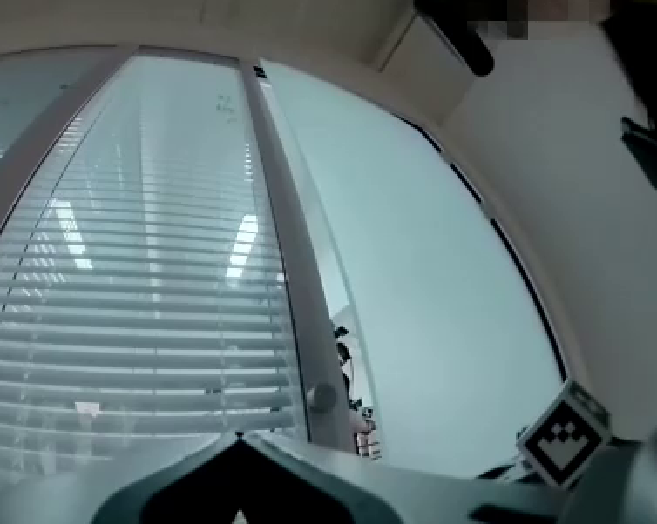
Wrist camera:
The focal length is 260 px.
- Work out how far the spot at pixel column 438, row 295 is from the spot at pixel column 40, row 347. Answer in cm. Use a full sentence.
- Measured point to point, the spot at pixel column 438, row 295 and the spot at pixel column 40, row 347 are 65 cm apart.
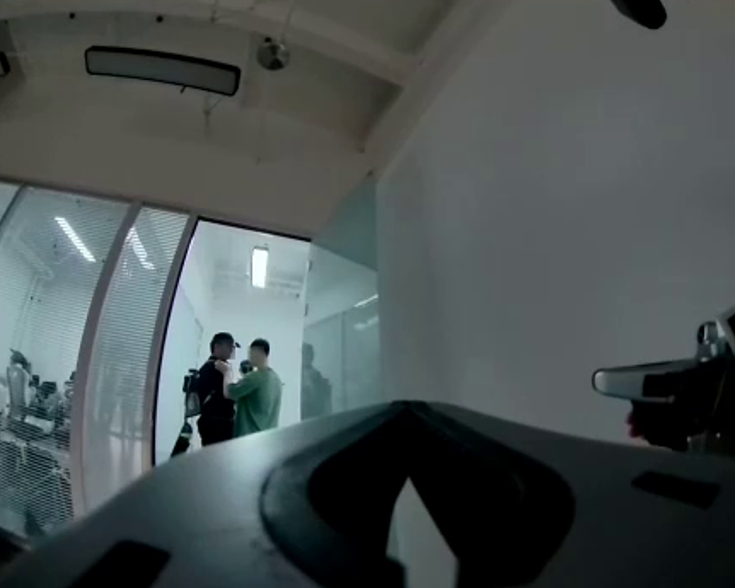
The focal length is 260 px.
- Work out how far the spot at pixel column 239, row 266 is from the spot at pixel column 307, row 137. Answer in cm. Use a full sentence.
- Measured point to point, the spot at pixel column 239, row 266 and the spot at pixel column 307, row 137 are 322 cm apart.
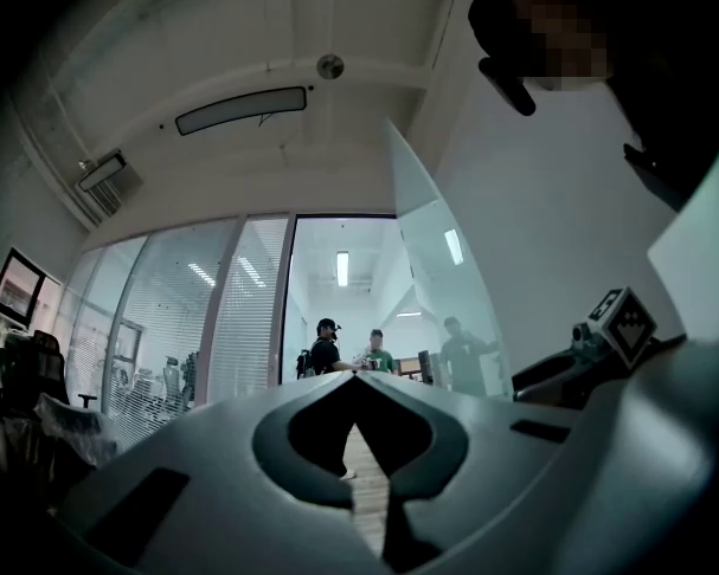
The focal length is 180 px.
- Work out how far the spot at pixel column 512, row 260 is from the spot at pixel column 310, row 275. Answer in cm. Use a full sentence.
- Measured point to point, the spot at pixel column 512, row 260 and the spot at pixel column 310, row 275 are 443 cm apart.
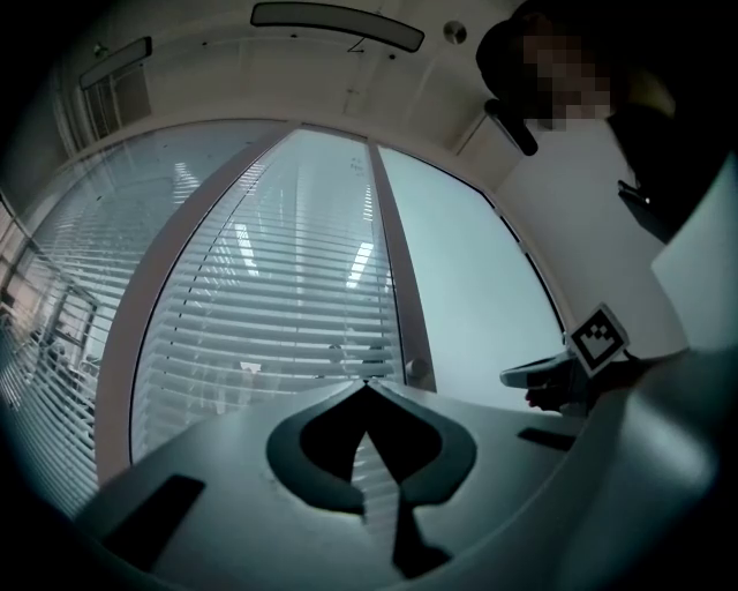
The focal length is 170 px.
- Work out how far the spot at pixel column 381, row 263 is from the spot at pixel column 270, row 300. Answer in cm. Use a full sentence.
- Measured point to point, the spot at pixel column 381, row 263 and the spot at pixel column 270, row 300 are 21 cm apart.
